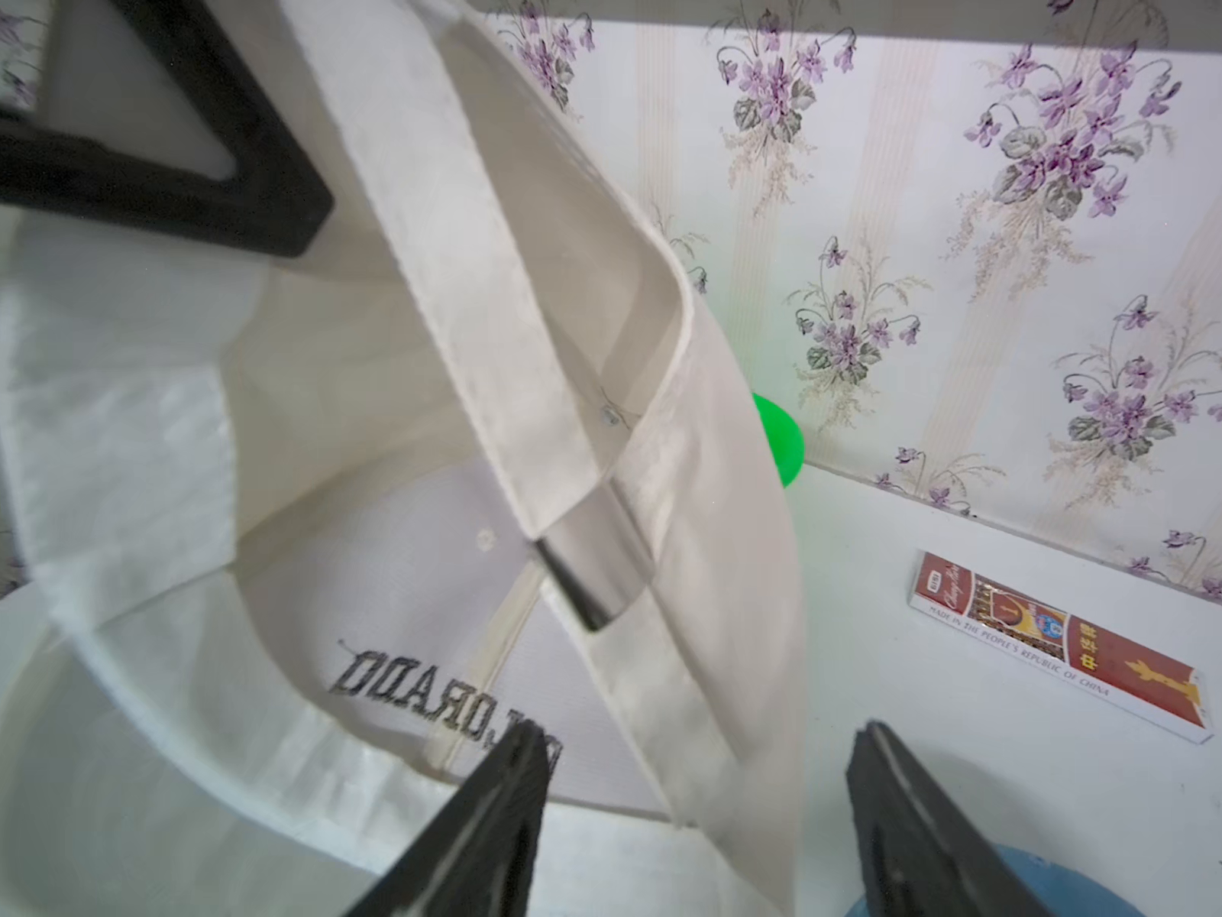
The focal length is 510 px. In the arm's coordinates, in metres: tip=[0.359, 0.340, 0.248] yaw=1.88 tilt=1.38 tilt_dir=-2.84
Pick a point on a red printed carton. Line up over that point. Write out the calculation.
Red printed carton: at (1154, 685)
Where the gripper would land: below the picture
Gap right in the picture ≈ 0.325 m
Gap up in the picture ≈ 0.148 m
Picture right, in the arm's axes = (cos(yaw), sin(yaw)) = (cos(1.88), sin(1.88)) = (-0.304, 0.953)
Picture up, in the arm's axes = (-sin(yaw), cos(yaw)) = (-0.953, -0.304)
Move = gap right × picture right + gap up × picture up = 0.325 × (-0.304, 0.953) + 0.148 × (-0.953, -0.304) = (-0.240, 0.265) m
Target = tip + move = (0.359, 0.340) + (-0.240, 0.265) = (0.119, 0.605) m
Length of the move = √((-0.240)² + 0.265²) = 0.358 m
Lined up before the move (within 0.02 m)? 0.358 ≥ 0.02, so no
